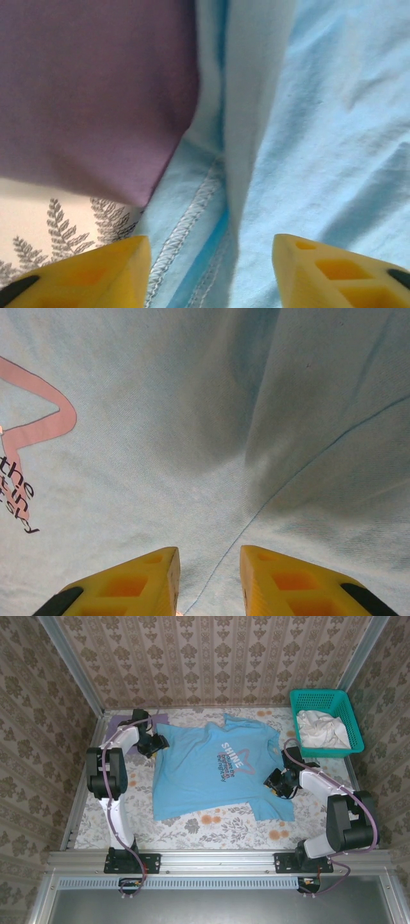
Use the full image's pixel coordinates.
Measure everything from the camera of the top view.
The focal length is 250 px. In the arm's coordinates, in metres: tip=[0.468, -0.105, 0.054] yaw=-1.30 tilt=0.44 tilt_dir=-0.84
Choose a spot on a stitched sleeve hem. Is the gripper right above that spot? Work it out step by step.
Stitched sleeve hem: at (192, 218)
Where the gripper would land: (185, 209)
Gap right in the picture ≈ 0.003 m
Gap up in the picture ≈ -0.005 m
Picture right, in the arm's axes = (cos(yaw), sin(yaw)) = (cos(-1.30), sin(-1.30)) = (0.267, -0.964)
Picture up, in the arm's axes = (-sin(yaw), cos(yaw)) = (0.964, 0.267)
Move = gap right × picture right + gap up × picture up = 0.003 × (0.267, -0.964) + (-0.005) × (0.964, 0.267) = (-0.004, -0.004) m
New position = tip + move = (0.468, -0.105) + (-0.004, -0.004) = (0.464, -0.109) m
Length of the move = √((-0.004)² + (-0.004)²) = 0.006 m
Lined up (within 0.02 m)? 0.006 < 0.02, so yes
